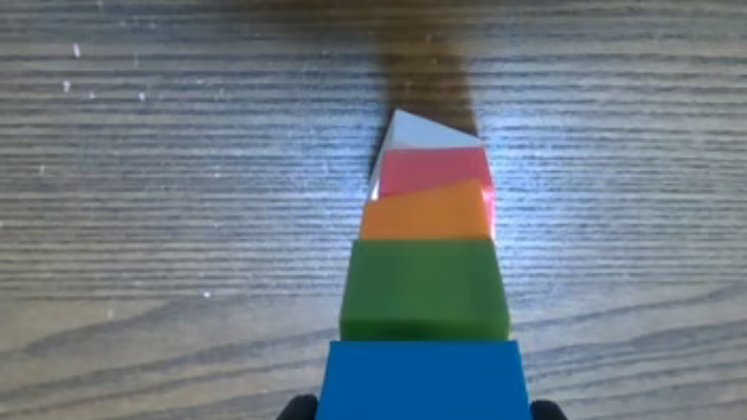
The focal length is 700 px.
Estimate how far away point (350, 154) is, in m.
0.20
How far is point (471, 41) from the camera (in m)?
0.19
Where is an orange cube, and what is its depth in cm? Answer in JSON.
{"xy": [433, 214], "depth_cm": 13.2}
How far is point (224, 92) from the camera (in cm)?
19.5
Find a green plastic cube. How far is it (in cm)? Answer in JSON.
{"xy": [424, 284], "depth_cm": 11.1}
